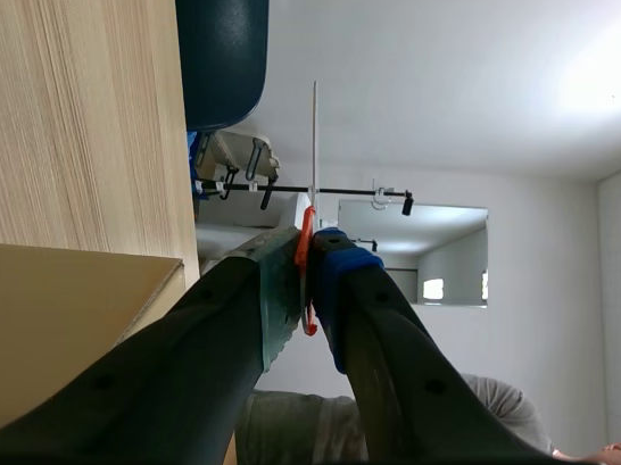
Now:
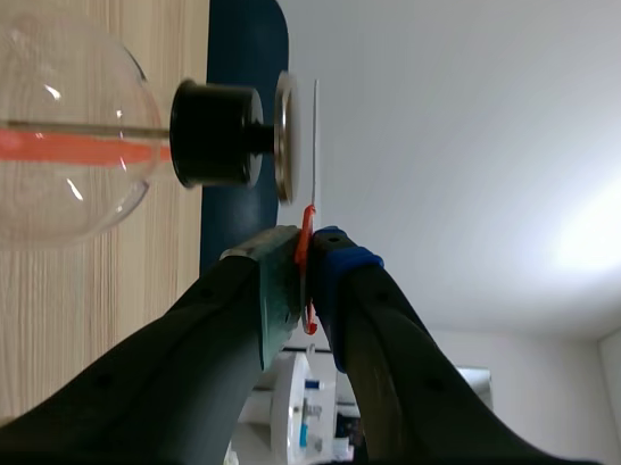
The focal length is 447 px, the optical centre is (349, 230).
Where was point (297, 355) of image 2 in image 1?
[299, 195]
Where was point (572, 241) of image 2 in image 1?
[590, 76]
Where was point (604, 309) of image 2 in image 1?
[609, 151]
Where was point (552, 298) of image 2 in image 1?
[558, 139]
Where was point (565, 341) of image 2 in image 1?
[564, 183]
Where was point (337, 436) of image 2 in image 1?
hidden
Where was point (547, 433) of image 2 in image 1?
[535, 267]
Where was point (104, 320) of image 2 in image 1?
[73, 142]
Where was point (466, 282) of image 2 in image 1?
[472, 121]
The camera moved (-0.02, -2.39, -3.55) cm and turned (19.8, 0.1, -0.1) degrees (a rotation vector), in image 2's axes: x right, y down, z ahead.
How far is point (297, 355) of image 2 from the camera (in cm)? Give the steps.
In image 1: (299, 195)
Lens distortion: small
Without the rotation = (299, 195) rotated by (-19.8, -0.1, 0.1) degrees = (296, 352)
Parallax in y = 352 - 355 = -3 px, too small to triangulate
Estimated depth ~ 218.0 cm
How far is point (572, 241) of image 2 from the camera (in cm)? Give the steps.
In image 1: (590, 76)
Lens distortion: small
Without the rotation = (590, 76) rotated by (-19.8, -0.1, 0.1) degrees = (576, 237)
Parallax in x = 576 - 572 = 4 px, too small to triangulate
Estimated depth ~ 163.7 cm
